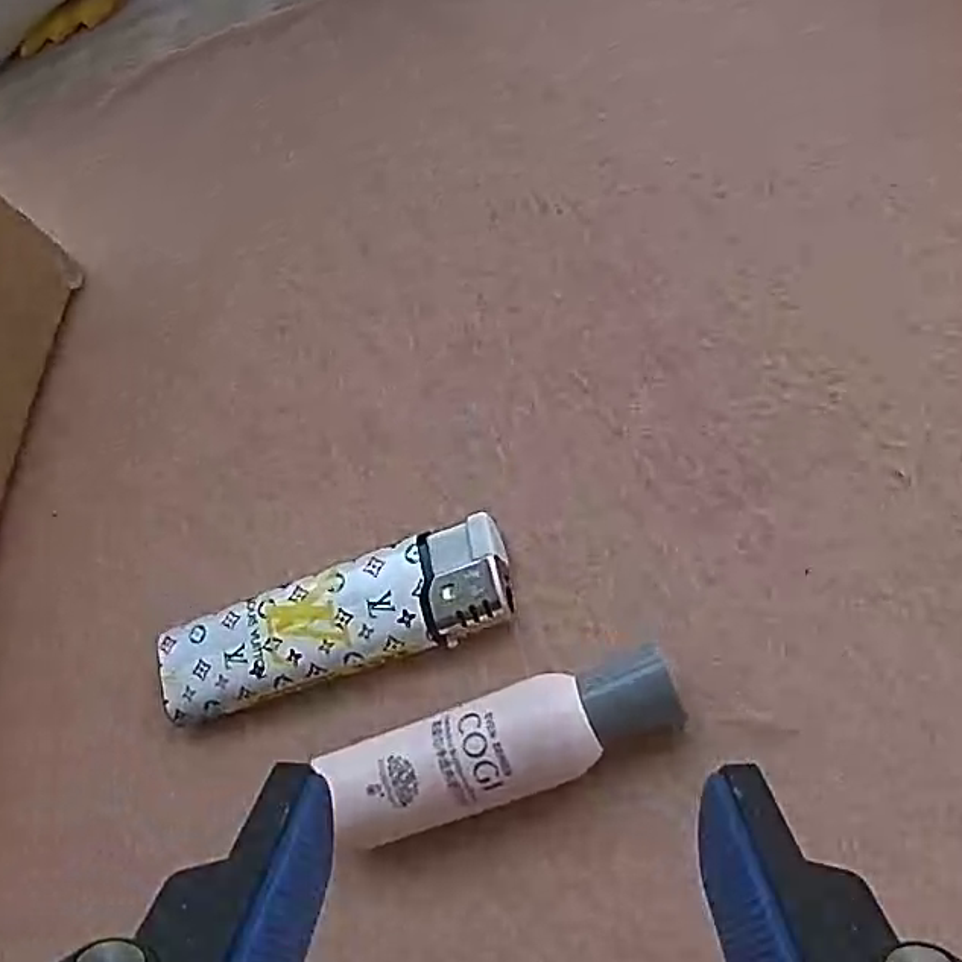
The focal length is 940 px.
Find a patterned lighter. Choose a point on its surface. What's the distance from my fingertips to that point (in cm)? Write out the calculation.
Where the fingertips would meet: pixel (520, 803), depth: about 12.9 cm
Patterned lighter: pixel (427, 590), depth: about 18.5 cm
Ahead = object depth - fingertip depth = 18.5 - 12.9 = 5.6 cm
Right of the fingertips: about -1.8 cm
Down from the fingertips: about -2.8 cm
Distance = sqrt(ahead^2 + right^2 + down^2) = sqrt(5.6^2 + (-1.8)^2 + (-2.8)^2) = 6.5 cm
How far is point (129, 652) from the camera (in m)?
0.216
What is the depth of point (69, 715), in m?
0.217
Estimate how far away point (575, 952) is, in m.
0.163
